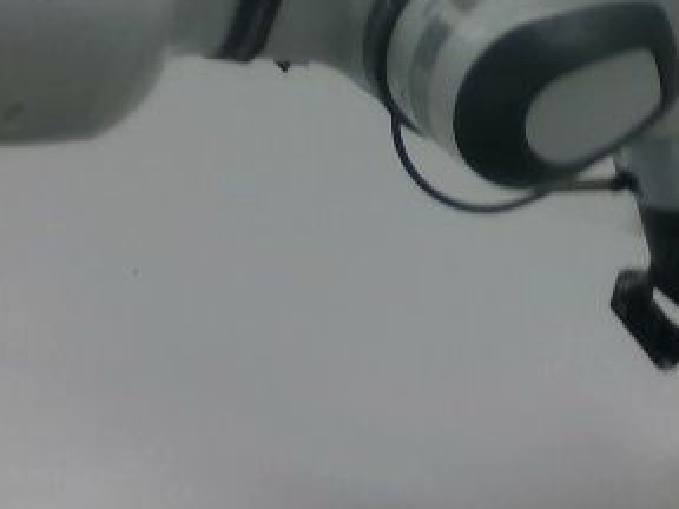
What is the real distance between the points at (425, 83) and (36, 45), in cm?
19.8
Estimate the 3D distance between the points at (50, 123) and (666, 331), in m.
0.431
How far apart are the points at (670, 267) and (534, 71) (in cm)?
18.7
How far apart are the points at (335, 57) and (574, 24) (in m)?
0.144
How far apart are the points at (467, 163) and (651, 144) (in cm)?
10.6
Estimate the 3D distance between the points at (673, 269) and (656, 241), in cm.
1.7
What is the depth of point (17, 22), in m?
0.503
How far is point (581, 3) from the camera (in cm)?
63.7
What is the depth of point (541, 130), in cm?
63.1
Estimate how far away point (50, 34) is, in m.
0.510
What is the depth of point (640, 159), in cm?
71.1
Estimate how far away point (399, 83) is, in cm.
67.7
